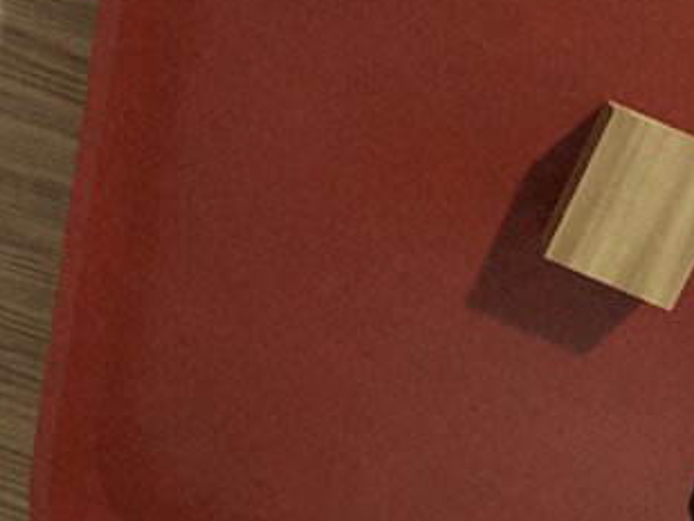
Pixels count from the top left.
The tray at pixel <517, 421> and the block at pixel <641, 205> sit about 8 centimetres from each other.
In camera coordinates, the block at pixel <641, 205> has a depth of 26 centimetres.
The camera sees the tray at pixel <517, 421> at a depth of 31 centimetres.
Going straight from point <668, 382> to point <382, 380> covers 8 centimetres.
The depth of point <189, 497> exceeds that of point <690, 108> by 5 centimetres.
